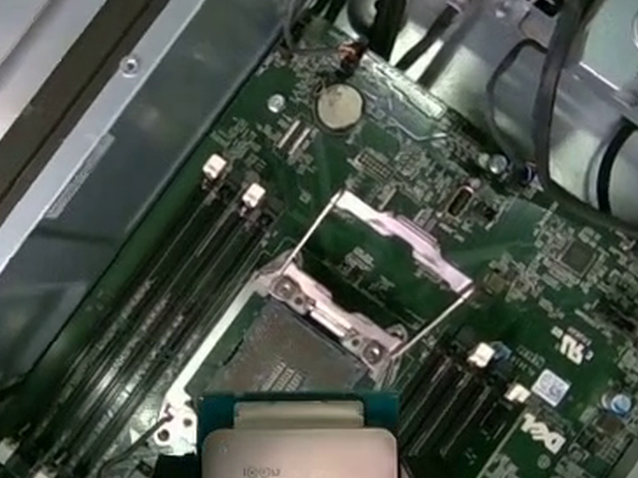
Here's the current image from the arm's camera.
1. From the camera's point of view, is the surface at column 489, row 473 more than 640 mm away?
no
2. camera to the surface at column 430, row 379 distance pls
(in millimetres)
Around 303 mm.
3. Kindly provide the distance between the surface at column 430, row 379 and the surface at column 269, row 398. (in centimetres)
Looks like 16.4 cm.
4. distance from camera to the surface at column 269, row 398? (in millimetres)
About 152 mm.
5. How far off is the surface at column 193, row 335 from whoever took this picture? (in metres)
It's about 0.300 m away.
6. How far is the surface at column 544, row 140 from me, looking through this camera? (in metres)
0.268 m, roughly.
